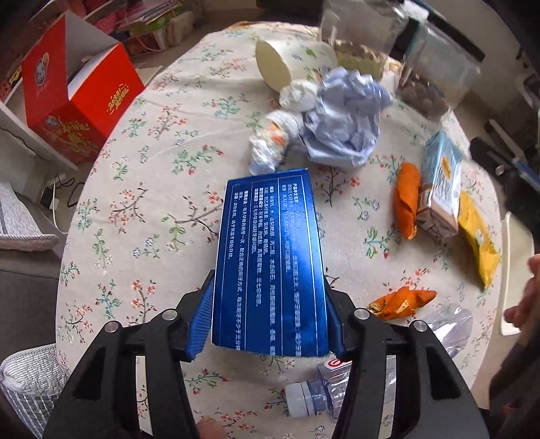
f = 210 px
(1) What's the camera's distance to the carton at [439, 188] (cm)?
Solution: Approximately 15.2cm.
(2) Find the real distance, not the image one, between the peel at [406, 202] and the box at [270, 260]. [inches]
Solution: Approximately 5.5in.
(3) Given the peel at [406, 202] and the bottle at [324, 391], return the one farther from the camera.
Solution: The peel.
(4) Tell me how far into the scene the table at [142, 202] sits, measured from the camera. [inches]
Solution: Approximately 7.3in.
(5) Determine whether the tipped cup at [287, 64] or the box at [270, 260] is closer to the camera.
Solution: The box.
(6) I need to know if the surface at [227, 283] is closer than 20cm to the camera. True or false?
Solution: True.
